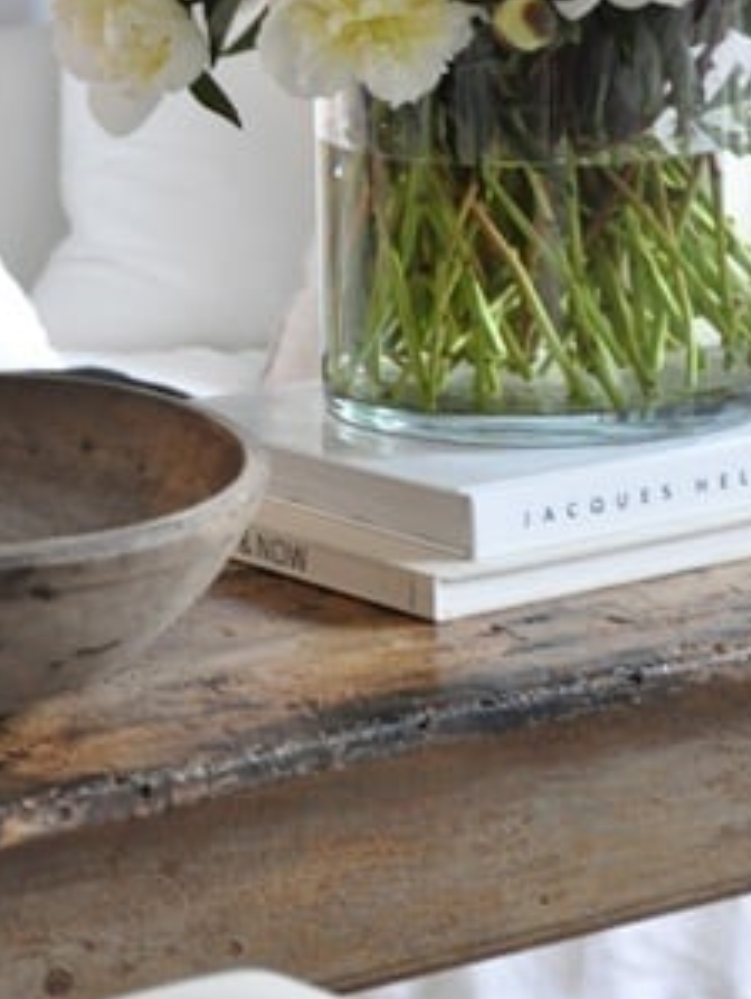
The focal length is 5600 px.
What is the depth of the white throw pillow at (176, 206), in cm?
402.1
